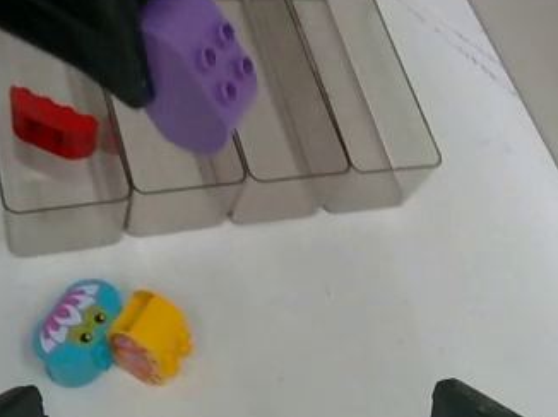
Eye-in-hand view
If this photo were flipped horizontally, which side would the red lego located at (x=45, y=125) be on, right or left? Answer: right
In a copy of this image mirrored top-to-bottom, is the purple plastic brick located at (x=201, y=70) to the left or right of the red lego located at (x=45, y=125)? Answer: right
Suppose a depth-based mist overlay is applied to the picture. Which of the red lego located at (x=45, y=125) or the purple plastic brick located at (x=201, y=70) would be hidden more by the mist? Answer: the red lego
